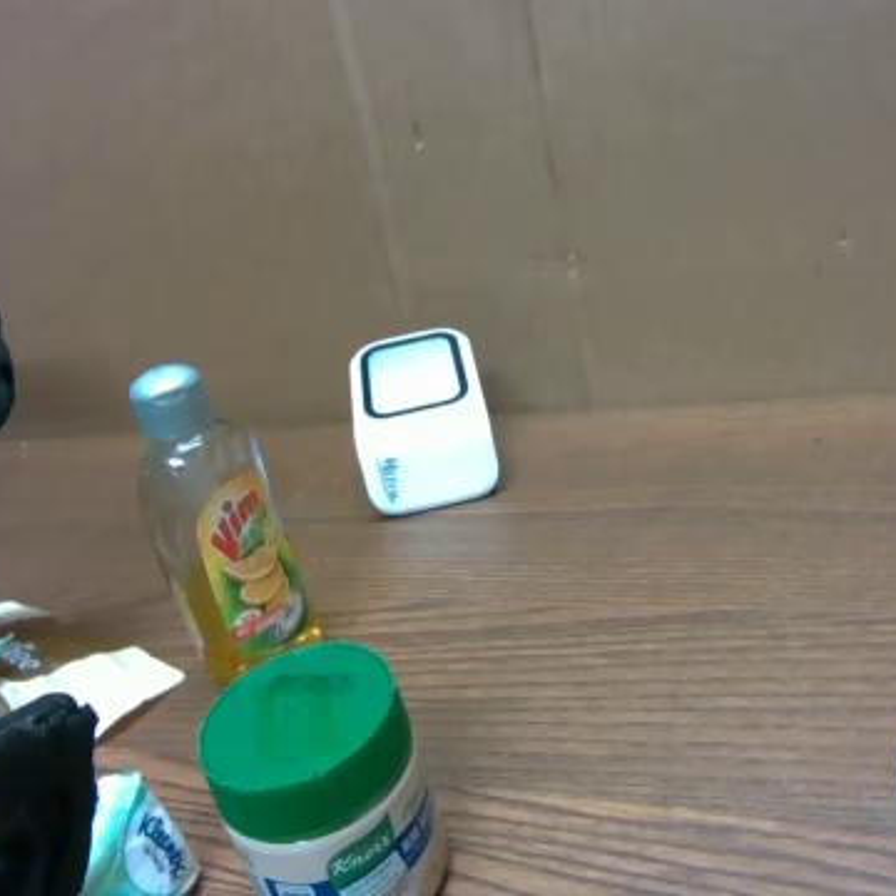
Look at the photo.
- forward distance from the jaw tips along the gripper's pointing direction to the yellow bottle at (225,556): 24.4 centimeters
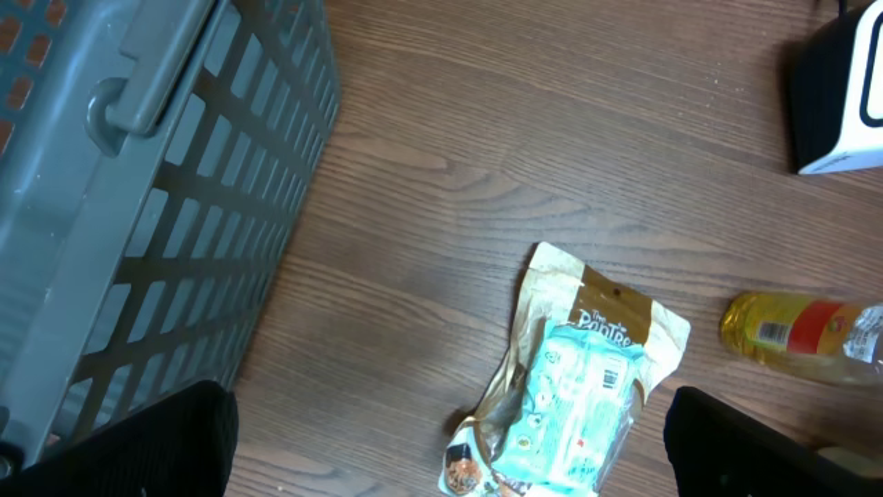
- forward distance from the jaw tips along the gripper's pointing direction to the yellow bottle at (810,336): 18.1 centimeters
